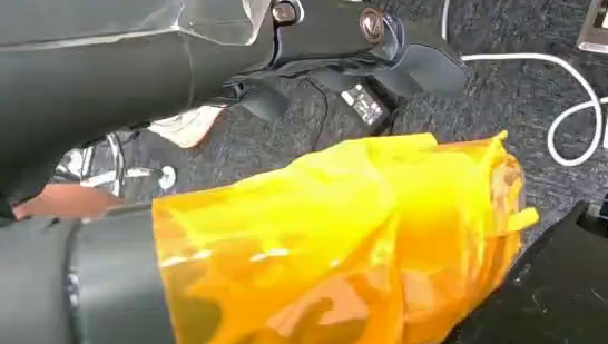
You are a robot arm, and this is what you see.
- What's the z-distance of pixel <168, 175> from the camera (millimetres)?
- 1051 millimetres
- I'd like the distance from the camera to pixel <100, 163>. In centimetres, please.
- 117.3 centimetres
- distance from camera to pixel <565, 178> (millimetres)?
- 618 millimetres
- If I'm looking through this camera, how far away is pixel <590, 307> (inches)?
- 6.3 inches
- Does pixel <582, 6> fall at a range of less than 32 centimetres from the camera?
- No
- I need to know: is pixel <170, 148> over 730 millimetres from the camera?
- Yes
